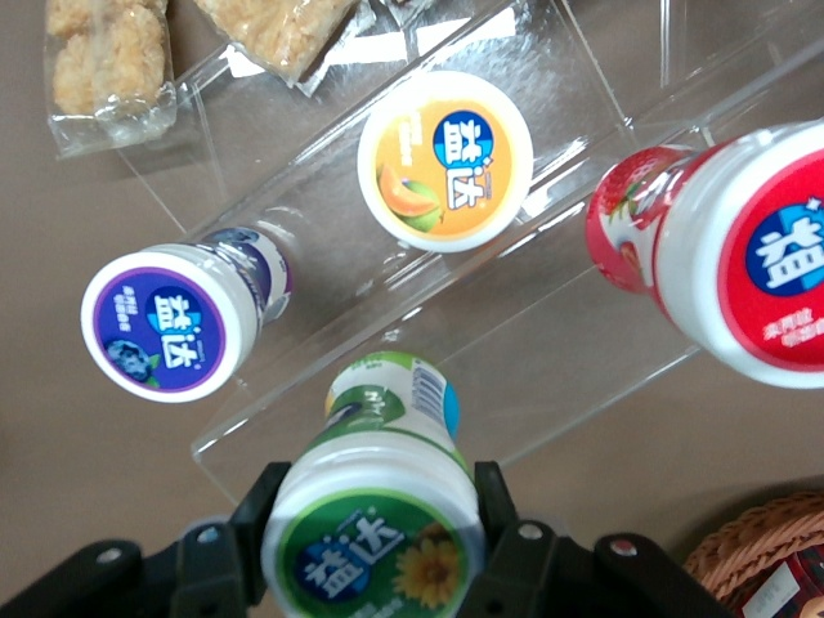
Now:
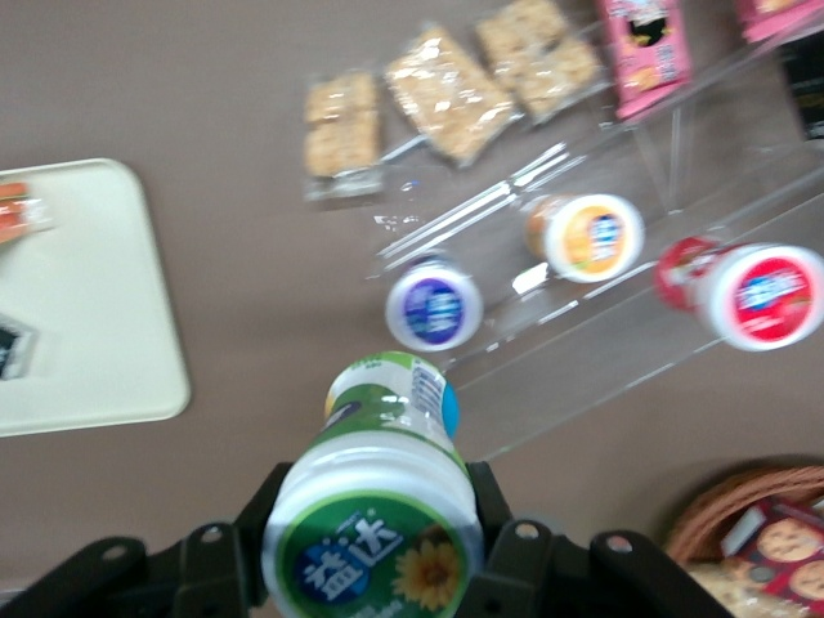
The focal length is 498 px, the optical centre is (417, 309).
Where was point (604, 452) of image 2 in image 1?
[567, 489]
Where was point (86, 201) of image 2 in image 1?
out of view
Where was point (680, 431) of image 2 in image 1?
[672, 454]
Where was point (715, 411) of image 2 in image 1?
[719, 422]
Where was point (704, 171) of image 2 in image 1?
[682, 69]
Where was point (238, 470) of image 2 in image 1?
[73, 545]
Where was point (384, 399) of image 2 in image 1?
moved
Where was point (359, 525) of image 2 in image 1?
moved
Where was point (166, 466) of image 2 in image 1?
out of view
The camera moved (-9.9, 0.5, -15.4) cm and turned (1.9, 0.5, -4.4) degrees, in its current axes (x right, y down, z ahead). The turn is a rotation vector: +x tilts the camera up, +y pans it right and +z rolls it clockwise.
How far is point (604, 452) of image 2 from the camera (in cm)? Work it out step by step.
Match in image 1: (567, 489)
Lens distortion: small
Without the rotation = (567, 489) rotated by (-1.9, -0.5, 4.4) degrees = (549, 518)
Disparity in y = 518 - 452 = 66 px
Pixels from centre = 518 - 309 = 209 px
Depth = (focal length · move down - pixels from centre · move ahead) / disparity = (498 · 0.5 - 209 · (-15.4)) / 66 = (249 - (-3218.6)) / 66 = 3467.6 / 66 = 52.5 cm
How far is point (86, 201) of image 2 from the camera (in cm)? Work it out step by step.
Match in image 1: out of view, so can't triangulate
Estimated depth ≈ 47.8 cm
